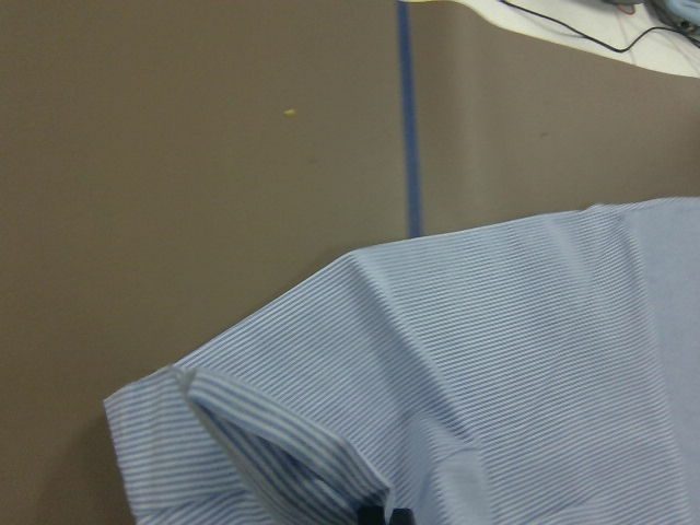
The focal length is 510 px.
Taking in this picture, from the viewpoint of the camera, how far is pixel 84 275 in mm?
264

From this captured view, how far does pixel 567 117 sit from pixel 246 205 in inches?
11.88

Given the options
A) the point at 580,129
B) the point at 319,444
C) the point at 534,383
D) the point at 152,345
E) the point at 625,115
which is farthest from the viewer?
the point at 625,115

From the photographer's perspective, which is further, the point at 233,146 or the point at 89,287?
the point at 233,146

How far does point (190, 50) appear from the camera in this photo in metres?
0.349

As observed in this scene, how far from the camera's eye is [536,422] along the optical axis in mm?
298

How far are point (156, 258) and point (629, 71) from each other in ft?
1.603

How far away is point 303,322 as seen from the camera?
0.924 feet

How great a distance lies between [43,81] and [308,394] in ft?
0.804

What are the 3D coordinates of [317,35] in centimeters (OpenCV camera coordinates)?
(-2.5, -17.8, 39.3)

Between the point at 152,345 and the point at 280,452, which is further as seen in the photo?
the point at 152,345

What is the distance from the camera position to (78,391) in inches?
9.45

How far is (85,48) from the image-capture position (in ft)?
1.063

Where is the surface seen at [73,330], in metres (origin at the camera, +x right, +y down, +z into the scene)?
(-0.137, 0.032, 0.251)

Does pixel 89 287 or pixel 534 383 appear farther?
pixel 534 383

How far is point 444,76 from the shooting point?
418 mm

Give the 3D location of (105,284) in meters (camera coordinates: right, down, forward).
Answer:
(-0.128, 0.010, 0.265)

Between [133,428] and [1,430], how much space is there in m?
0.064

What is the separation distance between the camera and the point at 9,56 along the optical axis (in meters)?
0.305

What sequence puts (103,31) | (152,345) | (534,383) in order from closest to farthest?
(152,345) < (534,383) < (103,31)

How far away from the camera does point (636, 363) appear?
0.338 meters

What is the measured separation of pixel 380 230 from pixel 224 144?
114 millimetres

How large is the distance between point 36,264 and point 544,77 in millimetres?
427
